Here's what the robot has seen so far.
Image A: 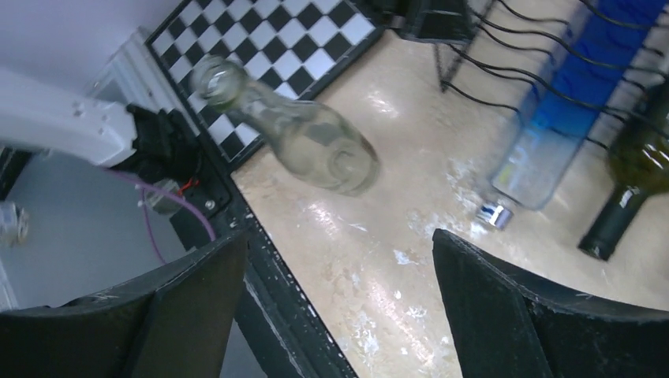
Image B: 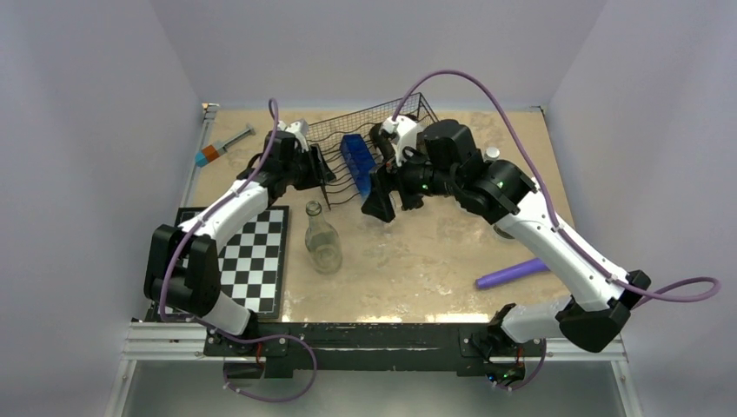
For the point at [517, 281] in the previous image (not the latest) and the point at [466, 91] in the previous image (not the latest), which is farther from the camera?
The point at [466, 91] in the previous image (not the latest)
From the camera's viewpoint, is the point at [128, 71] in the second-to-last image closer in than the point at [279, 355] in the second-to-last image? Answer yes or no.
No
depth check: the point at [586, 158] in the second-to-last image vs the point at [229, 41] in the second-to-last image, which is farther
The point at [229, 41] in the second-to-last image
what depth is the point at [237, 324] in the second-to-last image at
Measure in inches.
19.7in
